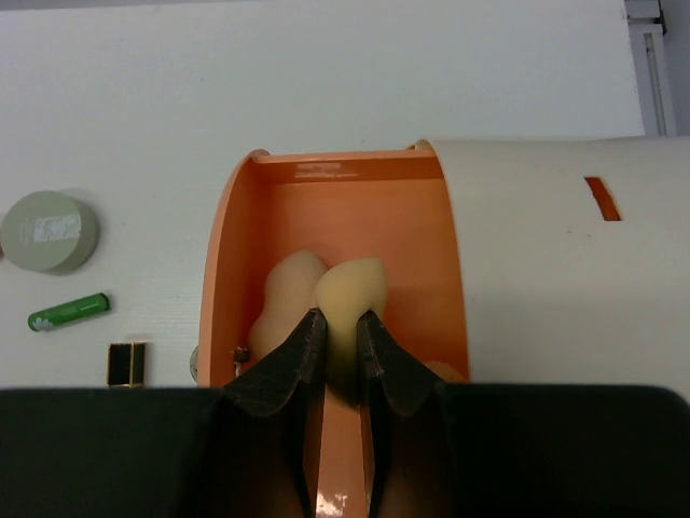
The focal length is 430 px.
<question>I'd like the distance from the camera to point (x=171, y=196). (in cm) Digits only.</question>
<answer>41.1</answer>
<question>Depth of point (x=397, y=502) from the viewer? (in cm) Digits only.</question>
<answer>6.1</answer>
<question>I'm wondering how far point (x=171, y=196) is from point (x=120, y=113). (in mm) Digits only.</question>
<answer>108</answer>
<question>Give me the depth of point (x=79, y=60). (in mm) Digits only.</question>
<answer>441</answer>
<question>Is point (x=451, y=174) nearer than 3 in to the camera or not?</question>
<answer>No</answer>
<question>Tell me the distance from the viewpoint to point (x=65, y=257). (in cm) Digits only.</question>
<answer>37.5</answer>
